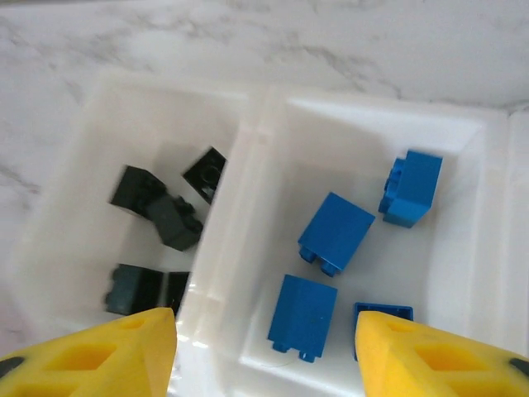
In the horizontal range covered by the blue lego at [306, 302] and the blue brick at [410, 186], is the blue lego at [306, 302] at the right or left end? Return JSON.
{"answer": "left"}
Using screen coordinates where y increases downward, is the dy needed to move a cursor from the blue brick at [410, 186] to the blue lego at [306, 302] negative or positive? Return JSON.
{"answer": "positive"}
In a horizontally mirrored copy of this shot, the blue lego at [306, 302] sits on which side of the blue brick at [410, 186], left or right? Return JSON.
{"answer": "right"}
